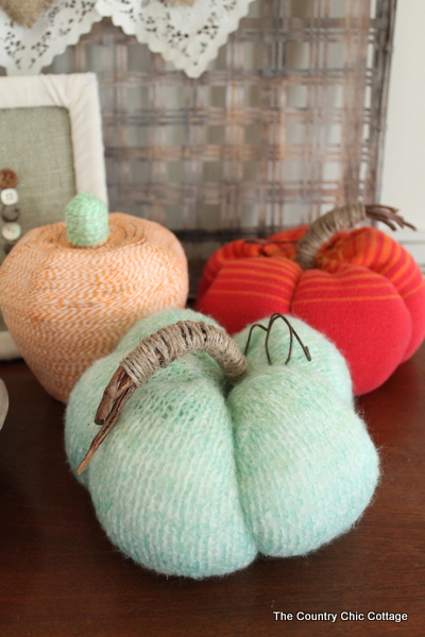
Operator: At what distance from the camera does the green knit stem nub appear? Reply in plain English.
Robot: It's about 67.8 cm away.
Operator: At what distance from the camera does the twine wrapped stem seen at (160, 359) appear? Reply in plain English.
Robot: It's about 55.1 cm away.
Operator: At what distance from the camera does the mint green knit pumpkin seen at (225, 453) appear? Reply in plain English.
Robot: It's about 53.9 cm away.
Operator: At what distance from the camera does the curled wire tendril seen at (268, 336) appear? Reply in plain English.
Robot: It's about 62.3 cm away.
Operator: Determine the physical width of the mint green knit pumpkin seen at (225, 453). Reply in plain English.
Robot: Looks like 17.6 cm.
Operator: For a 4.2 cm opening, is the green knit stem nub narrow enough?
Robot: yep
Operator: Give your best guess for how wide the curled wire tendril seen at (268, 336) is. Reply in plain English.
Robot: About 4.3 cm across.
